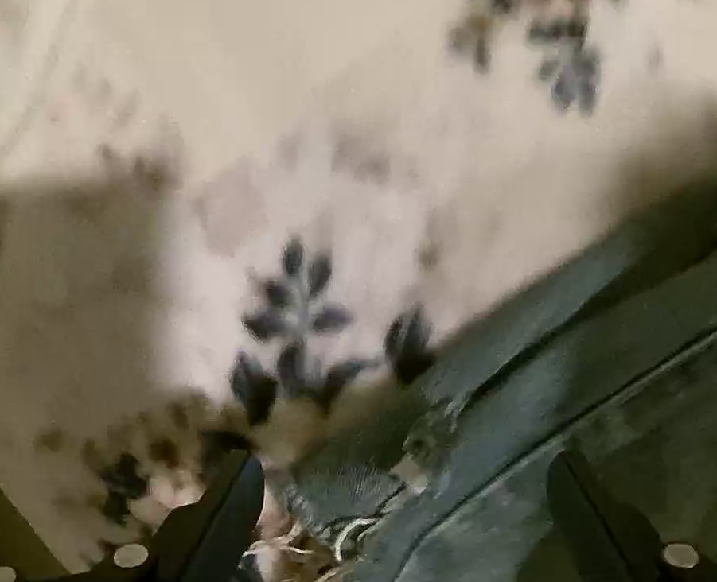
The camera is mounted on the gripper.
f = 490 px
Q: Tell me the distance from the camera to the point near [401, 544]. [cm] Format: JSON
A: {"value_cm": 14.9}
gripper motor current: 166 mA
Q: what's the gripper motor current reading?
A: The gripper motor current is 166 mA.
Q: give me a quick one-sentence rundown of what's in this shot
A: A gripper's two dark fingers are over a bluish-green garment with frayed threads, lying on pale fabric with a floral and leaf print.
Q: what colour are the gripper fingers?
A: The gripper fingers are black.
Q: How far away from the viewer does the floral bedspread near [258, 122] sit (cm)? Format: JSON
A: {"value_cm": 15.2}
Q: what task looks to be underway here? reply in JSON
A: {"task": "handling a garment, possibly to pick up or fold it", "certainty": "low"}
